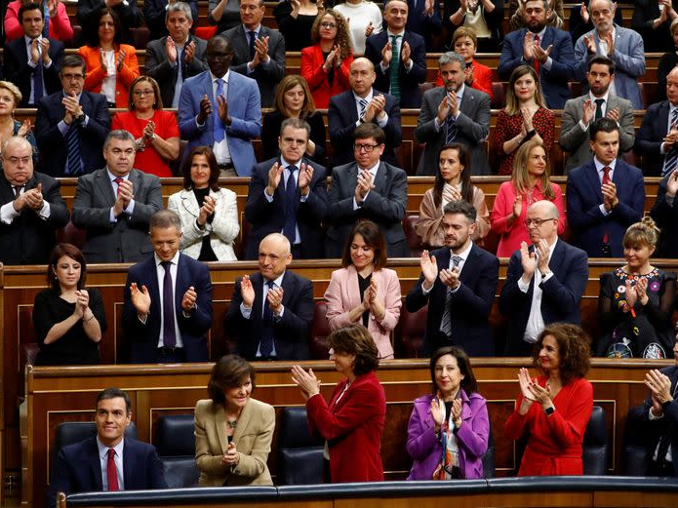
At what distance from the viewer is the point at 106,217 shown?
12.1m

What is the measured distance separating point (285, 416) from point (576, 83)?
6.61 metres

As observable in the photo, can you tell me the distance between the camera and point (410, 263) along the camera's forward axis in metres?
12.1

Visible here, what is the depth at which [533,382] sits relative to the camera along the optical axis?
31.9 feet

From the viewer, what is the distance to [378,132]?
12805 mm

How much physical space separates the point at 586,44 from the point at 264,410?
6.68 metres

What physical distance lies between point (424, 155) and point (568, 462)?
4.90 metres

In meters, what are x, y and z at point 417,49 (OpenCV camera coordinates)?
(0.44, -1.14, 15.45)

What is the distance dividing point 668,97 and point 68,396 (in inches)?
207

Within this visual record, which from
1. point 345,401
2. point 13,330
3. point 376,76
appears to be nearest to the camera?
point 345,401

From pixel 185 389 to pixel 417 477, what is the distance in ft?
3.73

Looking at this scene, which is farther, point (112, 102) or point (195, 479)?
point (112, 102)

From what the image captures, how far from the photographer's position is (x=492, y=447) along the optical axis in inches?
407

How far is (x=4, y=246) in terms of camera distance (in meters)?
12.1

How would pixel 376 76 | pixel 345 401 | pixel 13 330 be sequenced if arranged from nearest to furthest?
pixel 345 401 < pixel 13 330 < pixel 376 76

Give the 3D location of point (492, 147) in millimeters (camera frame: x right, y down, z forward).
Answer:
(801, -556, 14487)

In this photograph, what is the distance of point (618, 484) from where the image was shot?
8.66 meters

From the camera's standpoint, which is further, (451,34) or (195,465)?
(451,34)

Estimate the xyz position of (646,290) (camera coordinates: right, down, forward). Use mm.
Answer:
(1261, 148, 11371)

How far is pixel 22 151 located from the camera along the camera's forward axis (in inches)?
479

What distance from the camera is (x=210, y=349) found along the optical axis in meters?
11.8

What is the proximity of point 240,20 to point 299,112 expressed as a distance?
2.87 meters

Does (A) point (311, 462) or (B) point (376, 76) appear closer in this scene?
(A) point (311, 462)
